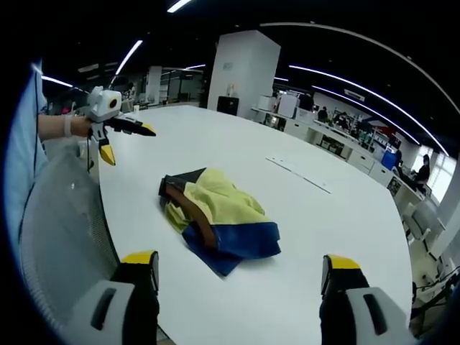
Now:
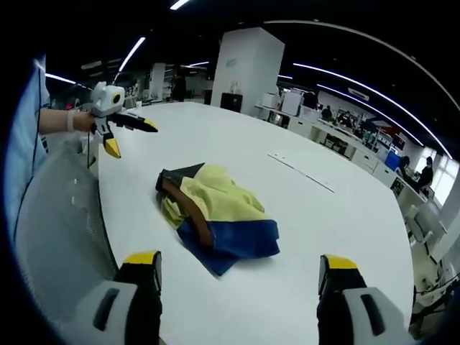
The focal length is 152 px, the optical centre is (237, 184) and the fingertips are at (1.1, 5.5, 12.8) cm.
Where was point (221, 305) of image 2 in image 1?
[227, 304]
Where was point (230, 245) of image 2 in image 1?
[234, 246]
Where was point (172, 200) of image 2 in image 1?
[176, 205]
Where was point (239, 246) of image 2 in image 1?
[242, 248]
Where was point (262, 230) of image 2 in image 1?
[264, 232]
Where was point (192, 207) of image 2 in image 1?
[196, 211]
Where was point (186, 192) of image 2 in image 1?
[190, 197]
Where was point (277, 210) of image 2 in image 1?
[277, 212]
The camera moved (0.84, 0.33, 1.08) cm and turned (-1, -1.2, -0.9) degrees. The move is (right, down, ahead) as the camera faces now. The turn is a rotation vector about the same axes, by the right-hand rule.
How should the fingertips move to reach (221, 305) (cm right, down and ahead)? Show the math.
In image 1: (227, 304)
Lens distortion: too large to triangulate
Depth by eye ≈ 15.1 cm
Right of the camera ≈ -2.1 cm
Down from the camera ≈ 15.7 cm
From the fingertips = (right, down, depth) - fingertips = (-2.1, 15.7, 15.1) - (1.1, 5.5, 12.8) = (-3.2, 10.2, 2.3) cm
Would the fingertips close on that exact spot? no
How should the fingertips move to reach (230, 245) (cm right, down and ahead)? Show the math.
In image 1: (234, 246)
Lens distortion: small
Without the rotation = (234, 246) rotated by (1, 1.2, 0.9) degrees = (236, 243)
Parallax in x = 236 - 230 = 6 px, too small to triangulate
Depth by eye ≈ 21.4 cm
Right of the camera ≈ -1.1 cm
Down from the camera ≈ 9.1 cm
From the fingertips = (right, down, depth) - fingertips = (-1.1, 9.1, 21.4) - (1.1, 5.5, 12.8) = (-2.2, 3.6, 8.6) cm
Would the fingertips close on that exact spot? no
